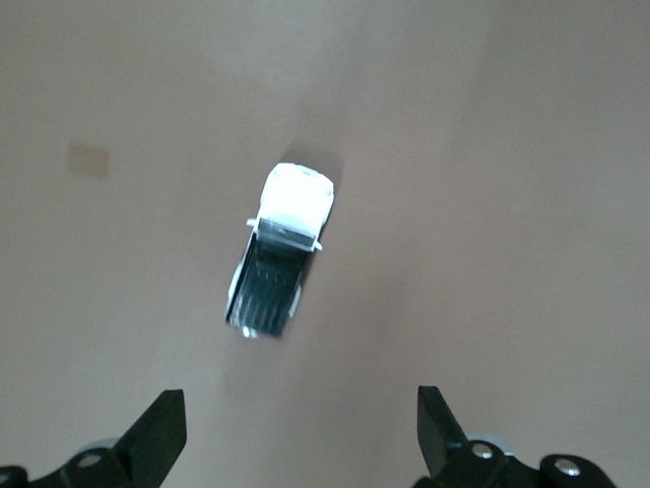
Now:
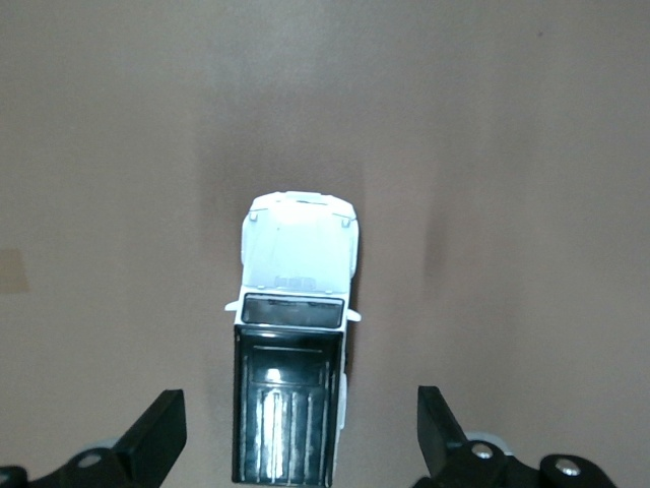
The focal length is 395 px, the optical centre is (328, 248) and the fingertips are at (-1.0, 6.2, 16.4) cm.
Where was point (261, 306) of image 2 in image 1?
[268, 227]
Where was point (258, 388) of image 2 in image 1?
[257, 270]
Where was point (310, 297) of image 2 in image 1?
[297, 230]
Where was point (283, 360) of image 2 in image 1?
[277, 257]
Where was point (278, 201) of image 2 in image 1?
[292, 169]
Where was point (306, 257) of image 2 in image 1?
[301, 205]
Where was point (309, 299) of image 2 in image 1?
[296, 231]
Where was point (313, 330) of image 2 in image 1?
[295, 245]
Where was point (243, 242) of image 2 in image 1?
[265, 187]
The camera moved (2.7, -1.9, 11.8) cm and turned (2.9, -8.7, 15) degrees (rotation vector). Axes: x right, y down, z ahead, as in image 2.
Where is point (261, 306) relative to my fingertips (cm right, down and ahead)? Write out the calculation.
Match in image 1: (268, 227)
Lens distortion: small
Without the rotation = (268, 227) rotated by (-2.9, 8.7, -15) degrees = (327, 255)
Disparity in x = 327 - 261 = 66 px
Pixels from centre = 327 - 328 = -1 px
Depth = (focal length * move right - pixels from centre * move ahead) / disparity = (395 * 2.7 - (-1) * 11.8) / 66 = (1066.5 - (-11.8)) / 66 = 1078.3 / 66 = 16.3 cm
Right of the camera = (x - centre x) * depth / focal length = (261 - 328) * 16.3 / 395 = -2.8 cm
Down from the camera = (y - centre y) * depth / focal length = (306 - 248) * 16.3 / 395 = 2.4 cm
Offset = (right, down, depth) - fingertips = (-2.8, 2.4, 16.3) - (-1.0, 6.2, 16.4) = (-1.8, -3.8, -0.1) cm
Between the fingers? no
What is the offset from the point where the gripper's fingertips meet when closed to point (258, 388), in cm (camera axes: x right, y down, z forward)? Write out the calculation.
Match in image 1: (257, 270)
Lens distortion: small
Without the rotation = (257, 270) rotated by (-2.9, 8.7, -15) degrees = (327, 299)
Disparity in y = 299 - 388 = -89 px
Pixels from centre = 299 - 248 = 51 px
Depth = (focal length * move down - pixels from centre * move ahead) / disparity = (395 * (-1.9) - 51 * 11.8) / (-89) = (-750.5 - 601.8) / (-89) = -1352.3 / (-89) = 15.2 cm
Right of the camera = (x - centre x) * depth / focal length = (258 - 328) * 15.2 / 395 = -2.7 cm
Down from the camera = (y - centre y) * depth / focal length = (388 - 248) * 15.2 / 395 = 5.4 cm
Offset = (right, down, depth) - fingertips = (-2.7, 5.4, 15.2) - (-1.0, 6.2, 16.4) = (-1.7, -0.8, -1.2) cm
Between the fingers? yes
